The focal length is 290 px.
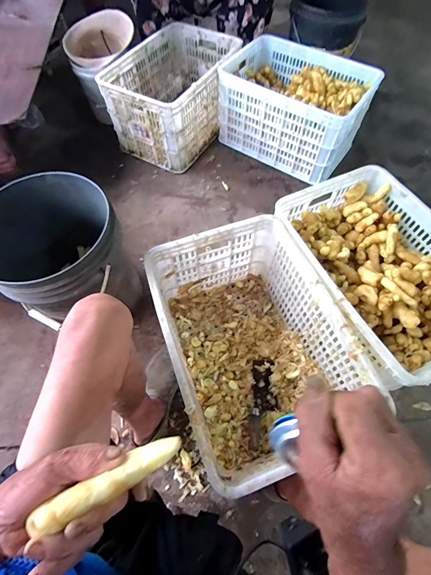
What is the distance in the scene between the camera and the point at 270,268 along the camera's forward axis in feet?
2.84

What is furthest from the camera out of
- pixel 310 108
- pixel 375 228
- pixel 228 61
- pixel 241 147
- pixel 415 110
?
pixel 415 110

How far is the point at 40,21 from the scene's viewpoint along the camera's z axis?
1210 mm

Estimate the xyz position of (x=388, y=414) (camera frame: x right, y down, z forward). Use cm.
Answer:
(12.1, 8.9, 20.1)

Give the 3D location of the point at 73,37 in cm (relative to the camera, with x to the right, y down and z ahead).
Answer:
(-59.3, -104.3, 120.4)

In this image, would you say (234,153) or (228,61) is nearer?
(228,61)

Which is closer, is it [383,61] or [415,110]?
[415,110]

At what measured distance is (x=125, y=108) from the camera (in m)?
1.10

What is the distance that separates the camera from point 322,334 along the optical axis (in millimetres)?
690

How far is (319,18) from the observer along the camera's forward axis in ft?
3.95

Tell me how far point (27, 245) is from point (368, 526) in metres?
0.92

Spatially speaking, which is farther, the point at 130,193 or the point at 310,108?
the point at 130,193

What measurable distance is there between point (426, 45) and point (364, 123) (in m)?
0.78

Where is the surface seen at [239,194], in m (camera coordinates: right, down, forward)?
(0.098, -0.378, 1.176)

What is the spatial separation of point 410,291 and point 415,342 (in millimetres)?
132

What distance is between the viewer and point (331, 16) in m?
1.19

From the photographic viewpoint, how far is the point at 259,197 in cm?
117.9

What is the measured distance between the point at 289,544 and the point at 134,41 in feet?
5.33

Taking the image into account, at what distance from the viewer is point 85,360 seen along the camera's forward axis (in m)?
0.39

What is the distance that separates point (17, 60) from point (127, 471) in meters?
1.48

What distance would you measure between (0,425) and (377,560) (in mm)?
947

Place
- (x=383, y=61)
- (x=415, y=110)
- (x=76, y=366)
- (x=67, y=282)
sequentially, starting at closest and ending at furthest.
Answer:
(x=76, y=366) < (x=67, y=282) < (x=415, y=110) < (x=383, y=61)

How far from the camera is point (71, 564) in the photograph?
245 millimetres
